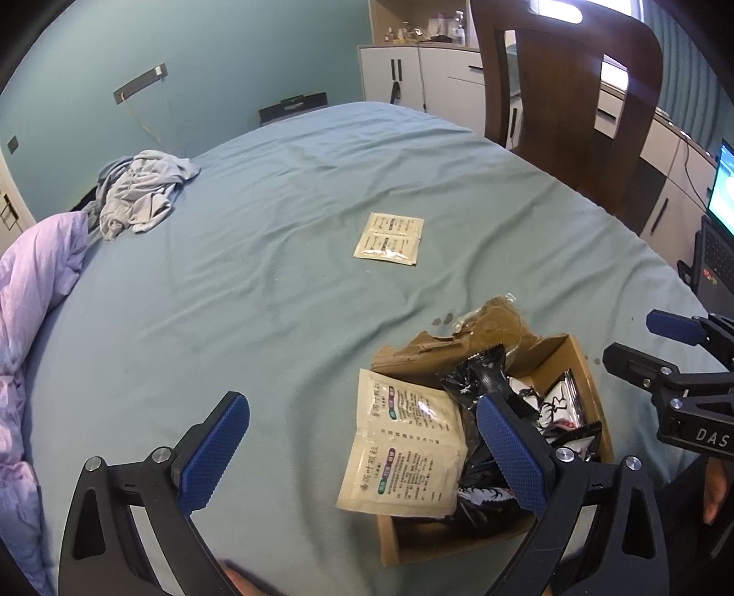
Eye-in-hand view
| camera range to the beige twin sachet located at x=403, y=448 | 146 millimeters. |
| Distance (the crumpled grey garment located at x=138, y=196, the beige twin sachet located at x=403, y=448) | 744 millimeters. |
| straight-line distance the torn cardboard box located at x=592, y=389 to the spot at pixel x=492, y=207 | 320 millimeters. |
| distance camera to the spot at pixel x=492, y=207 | 387 millimeters. |
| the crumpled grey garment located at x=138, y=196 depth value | 478 millimeters. |
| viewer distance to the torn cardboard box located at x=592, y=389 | 158 millimeters. |
